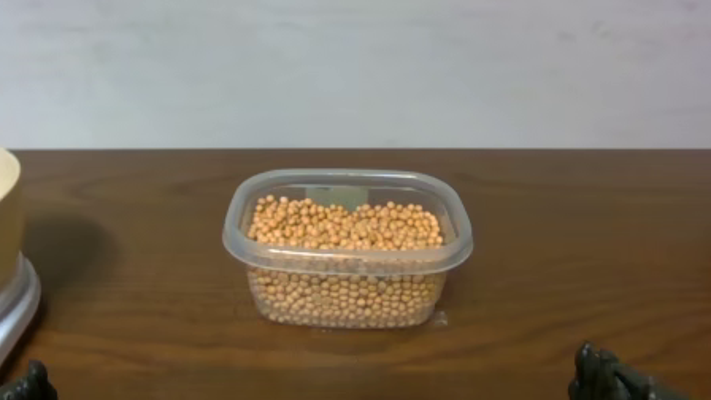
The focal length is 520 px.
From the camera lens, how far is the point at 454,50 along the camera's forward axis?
58.7 cm

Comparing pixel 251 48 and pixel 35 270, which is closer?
pixel 35 270

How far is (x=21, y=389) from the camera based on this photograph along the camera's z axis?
0.266ft

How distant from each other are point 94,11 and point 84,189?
188 millimetres

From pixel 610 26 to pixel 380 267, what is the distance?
45.1cm

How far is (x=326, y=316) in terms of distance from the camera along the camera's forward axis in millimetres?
339

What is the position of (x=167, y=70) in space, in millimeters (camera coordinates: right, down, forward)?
(-210, -144, 562)

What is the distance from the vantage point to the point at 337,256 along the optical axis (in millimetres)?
300

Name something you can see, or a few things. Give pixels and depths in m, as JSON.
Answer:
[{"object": "plain white wall", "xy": [308, 40], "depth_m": 0.565}]

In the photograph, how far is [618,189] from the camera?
0.563 meters

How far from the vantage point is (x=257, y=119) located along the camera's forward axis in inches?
23.63

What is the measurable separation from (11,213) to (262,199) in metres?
0.165

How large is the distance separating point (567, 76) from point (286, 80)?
0.318 m

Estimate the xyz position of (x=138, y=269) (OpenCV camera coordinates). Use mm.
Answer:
(-175, 56, 398)

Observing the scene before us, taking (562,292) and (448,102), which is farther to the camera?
(448,102)

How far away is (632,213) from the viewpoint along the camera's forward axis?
51.9cm

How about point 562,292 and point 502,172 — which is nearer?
point 562,292

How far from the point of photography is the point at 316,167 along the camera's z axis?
1.903ft
